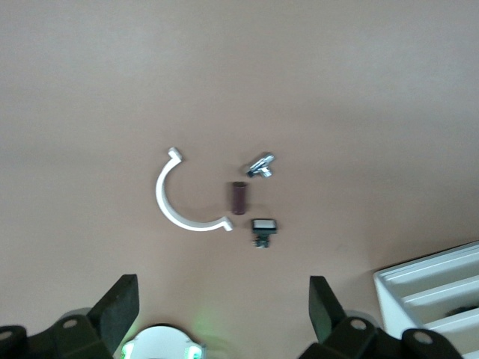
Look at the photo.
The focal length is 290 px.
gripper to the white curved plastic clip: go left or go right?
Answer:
I'm going with left.
